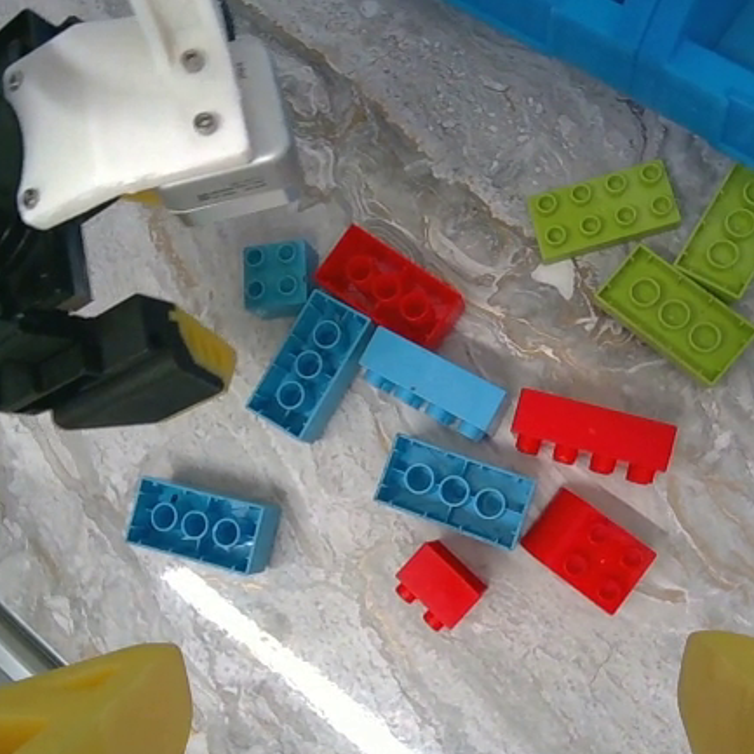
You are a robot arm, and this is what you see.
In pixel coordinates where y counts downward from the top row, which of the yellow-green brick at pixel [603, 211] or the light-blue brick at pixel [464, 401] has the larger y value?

the light-blue brick

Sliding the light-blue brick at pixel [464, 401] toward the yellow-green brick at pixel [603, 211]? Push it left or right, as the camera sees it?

right

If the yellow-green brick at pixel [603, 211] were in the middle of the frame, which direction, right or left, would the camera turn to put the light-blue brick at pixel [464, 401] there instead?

left

